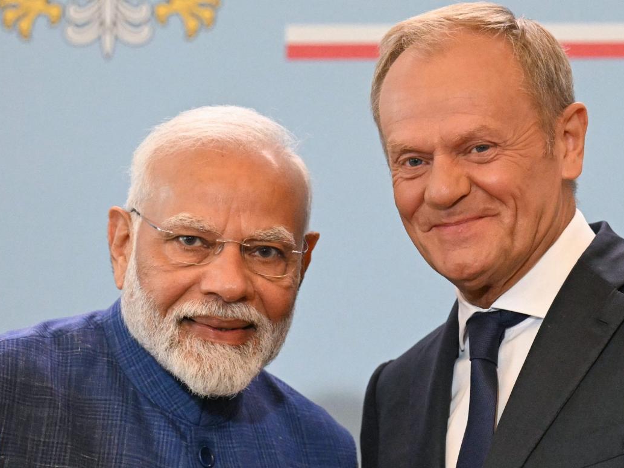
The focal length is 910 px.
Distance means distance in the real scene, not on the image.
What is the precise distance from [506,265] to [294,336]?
123cm

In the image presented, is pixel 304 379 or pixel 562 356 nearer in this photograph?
pixel 562 356

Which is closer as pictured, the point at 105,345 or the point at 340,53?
the point at 105,345

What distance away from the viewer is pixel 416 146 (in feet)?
7.56

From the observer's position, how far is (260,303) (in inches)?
101

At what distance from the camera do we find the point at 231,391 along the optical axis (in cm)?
254

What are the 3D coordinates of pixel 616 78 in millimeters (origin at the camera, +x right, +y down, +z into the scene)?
(1109, -568, 3309)

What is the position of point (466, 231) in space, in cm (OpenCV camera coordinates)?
(39, -1, 232)

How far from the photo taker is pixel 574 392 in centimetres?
211

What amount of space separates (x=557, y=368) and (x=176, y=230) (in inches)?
42.1

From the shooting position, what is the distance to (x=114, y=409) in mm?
2473

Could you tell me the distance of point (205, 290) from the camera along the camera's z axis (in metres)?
2.47

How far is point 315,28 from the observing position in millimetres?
3424

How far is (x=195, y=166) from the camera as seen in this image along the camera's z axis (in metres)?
2.55

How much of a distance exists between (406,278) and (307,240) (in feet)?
2.19

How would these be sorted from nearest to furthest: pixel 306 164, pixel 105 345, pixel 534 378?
pixel 534 378
pixel 105 345
pixel 306 164

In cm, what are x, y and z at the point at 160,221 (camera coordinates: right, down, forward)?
(-42, -4, 255)

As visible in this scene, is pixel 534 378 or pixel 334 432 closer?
pixel 534 378

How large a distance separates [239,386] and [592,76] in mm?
1752

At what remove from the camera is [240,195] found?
8.26ft

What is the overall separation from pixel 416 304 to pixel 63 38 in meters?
1.66

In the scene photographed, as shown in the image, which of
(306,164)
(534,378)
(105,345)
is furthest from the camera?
(306,164)

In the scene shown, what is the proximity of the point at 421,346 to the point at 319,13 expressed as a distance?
1.34 metres
